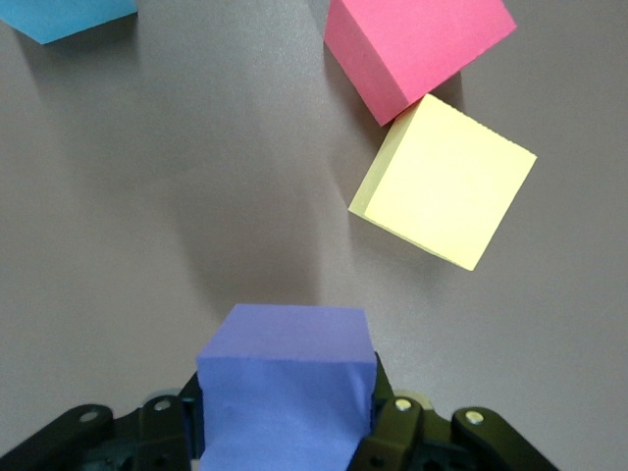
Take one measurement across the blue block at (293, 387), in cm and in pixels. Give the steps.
True size ≈ 5.6 cm
Opposite edges: (201, 387), (373, 387)
Apparent size = 373 − 201 = 172 px
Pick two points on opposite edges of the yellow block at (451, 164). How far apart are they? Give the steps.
True size ≈ 6.3 cm
Opposite edges: (409, 241), (475, 122)
Apparent size = √((475 − 409)² + (241 − 122)²) = 136 px
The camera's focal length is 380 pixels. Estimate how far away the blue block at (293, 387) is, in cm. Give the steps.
Distance = focal length × true size / apparent size = 380 × 5.6 / 172 = 12.4 cm
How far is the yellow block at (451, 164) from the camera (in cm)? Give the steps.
Distance = focal length × true size / apparent size = 380 × 6.3 / 136 = 17.6 cm
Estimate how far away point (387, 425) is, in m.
0.103
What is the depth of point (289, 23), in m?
0.220
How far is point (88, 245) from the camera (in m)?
0.230
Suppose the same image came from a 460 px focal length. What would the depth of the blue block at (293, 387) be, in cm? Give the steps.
Distance = focal length × true size / apparent size = 460 × 5.6 / 172 = 15.0 cm
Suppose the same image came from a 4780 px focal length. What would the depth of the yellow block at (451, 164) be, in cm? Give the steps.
Distance = focal length × true size / apparent size = 4780 × 6.3 / 136 = 221.4 cm
